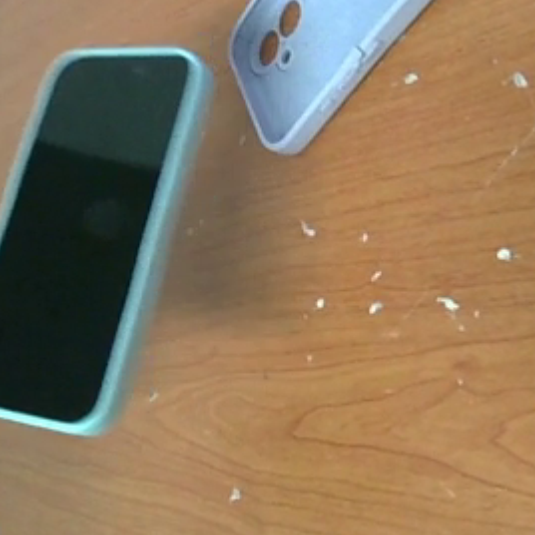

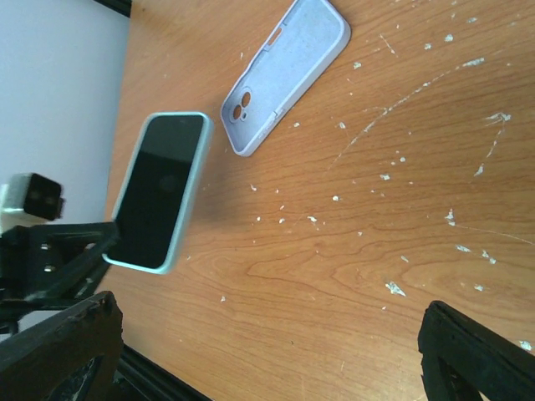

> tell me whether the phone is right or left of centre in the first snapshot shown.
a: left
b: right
a
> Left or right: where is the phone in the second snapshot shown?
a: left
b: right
a
